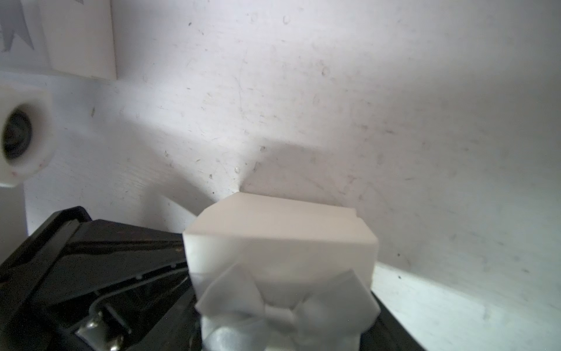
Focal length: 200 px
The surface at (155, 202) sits 14.4 cm from the camera.
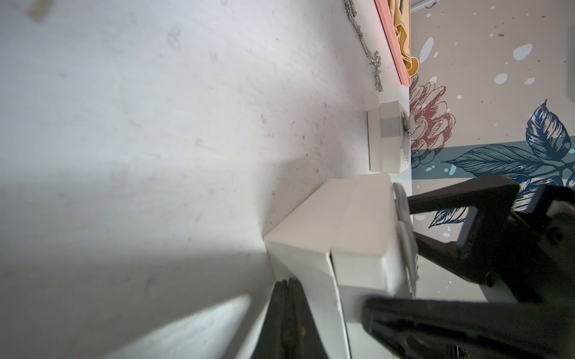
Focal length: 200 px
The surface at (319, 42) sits 14.4 cm from the camera.
